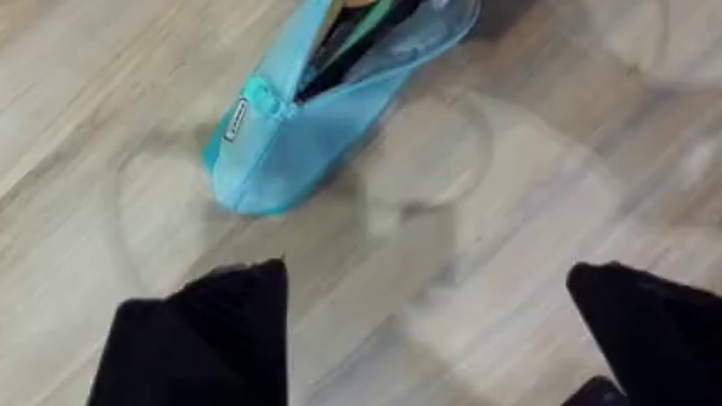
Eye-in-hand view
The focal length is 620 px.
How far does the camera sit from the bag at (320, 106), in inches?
15.4 inches
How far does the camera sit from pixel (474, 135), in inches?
19.9 inches
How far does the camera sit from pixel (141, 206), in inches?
18.4 inches
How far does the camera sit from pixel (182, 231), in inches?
18.7 inches
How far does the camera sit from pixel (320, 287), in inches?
19.3 inches
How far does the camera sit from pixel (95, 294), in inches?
18.3 inches
